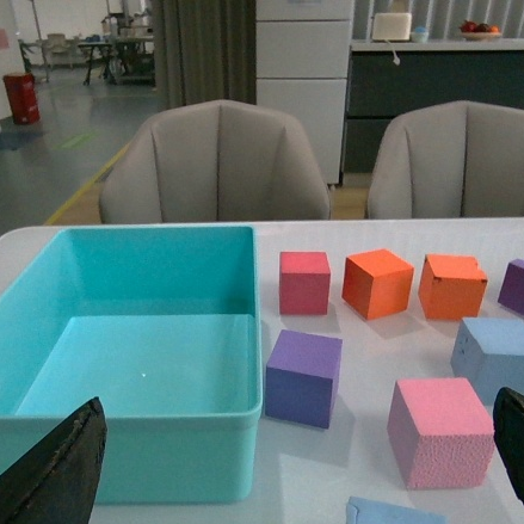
Input: Does a 20 cm opening suffice to grasp the orange block seen at (377, 277) across its width? (yes/no)
Output: yes
Input: How much distance separates the camera from the blue block seen at (497, 351) in cm?
Output: 41.9 cm
